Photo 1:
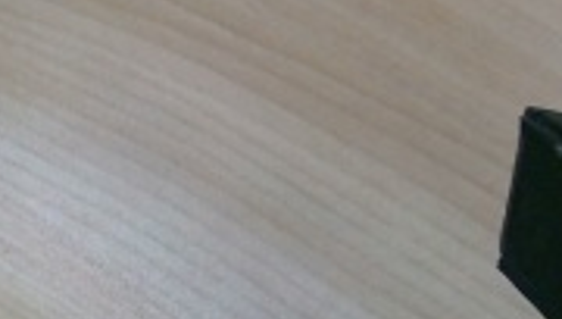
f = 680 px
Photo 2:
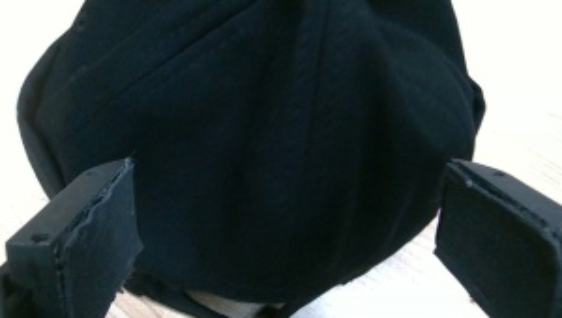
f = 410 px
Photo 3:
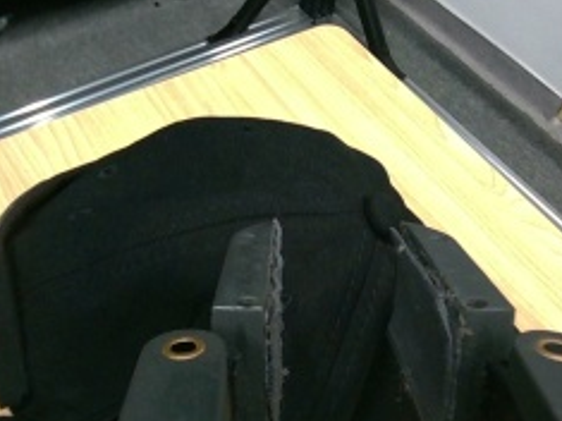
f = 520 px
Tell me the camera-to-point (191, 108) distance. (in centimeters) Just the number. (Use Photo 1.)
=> 18.7
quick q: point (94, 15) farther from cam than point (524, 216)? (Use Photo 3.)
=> Yes
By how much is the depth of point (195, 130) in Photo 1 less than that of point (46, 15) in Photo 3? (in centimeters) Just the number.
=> 137.1
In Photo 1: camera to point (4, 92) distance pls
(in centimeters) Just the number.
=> 17.8
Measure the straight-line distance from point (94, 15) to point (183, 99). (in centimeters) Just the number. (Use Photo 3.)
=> 121.7
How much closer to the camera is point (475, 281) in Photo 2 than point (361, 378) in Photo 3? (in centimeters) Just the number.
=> 7.0
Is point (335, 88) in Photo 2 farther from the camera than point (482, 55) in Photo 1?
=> No
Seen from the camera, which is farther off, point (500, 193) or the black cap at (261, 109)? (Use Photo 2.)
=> black cap at (261, 109)
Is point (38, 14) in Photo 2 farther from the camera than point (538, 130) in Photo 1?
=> Yes
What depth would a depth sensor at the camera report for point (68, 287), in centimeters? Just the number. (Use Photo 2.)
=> 6.4
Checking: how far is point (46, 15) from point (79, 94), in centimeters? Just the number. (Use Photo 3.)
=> 35.9
